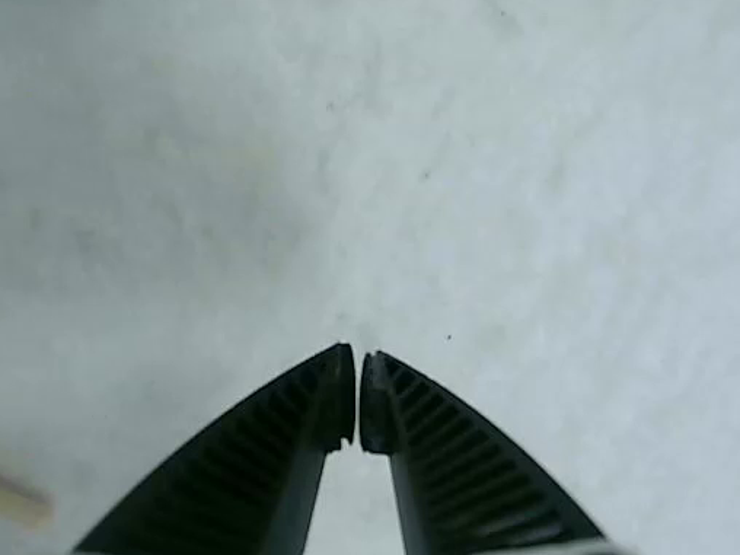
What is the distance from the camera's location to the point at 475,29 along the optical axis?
177 mm

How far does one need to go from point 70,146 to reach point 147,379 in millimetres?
60

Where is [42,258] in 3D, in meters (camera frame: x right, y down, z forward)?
(-0.079, -0.005, 0.163)

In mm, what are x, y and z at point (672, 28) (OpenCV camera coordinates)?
(85, -70, 183)

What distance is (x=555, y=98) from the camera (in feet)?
0.588

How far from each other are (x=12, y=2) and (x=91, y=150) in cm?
3.9

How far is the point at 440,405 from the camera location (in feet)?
0.390

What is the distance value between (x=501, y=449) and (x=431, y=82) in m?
0.107

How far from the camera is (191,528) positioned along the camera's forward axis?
87 millimetres

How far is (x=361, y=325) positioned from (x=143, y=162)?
0.224ft

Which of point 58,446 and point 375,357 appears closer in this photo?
point 375,357

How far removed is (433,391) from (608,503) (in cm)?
9.1

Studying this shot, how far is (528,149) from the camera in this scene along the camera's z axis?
7.02 inches

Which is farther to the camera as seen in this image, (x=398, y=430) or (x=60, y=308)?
(x=60, y=308)

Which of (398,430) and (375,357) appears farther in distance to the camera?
(375,357)

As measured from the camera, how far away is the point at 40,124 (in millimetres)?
163

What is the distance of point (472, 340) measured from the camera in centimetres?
17.7

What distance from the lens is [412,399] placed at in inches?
4.82

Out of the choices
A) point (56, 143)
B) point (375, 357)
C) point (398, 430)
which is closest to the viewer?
point (398, 430)

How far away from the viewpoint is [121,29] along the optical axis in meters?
0.165

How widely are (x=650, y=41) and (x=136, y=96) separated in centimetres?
13.9

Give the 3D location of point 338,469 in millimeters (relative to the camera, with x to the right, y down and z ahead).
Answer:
(-8, 51, 172)

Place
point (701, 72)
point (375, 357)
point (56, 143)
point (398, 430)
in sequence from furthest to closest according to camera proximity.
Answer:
point (701, 72) > point (56, 143) > point (375, 357) > point (398, 430)
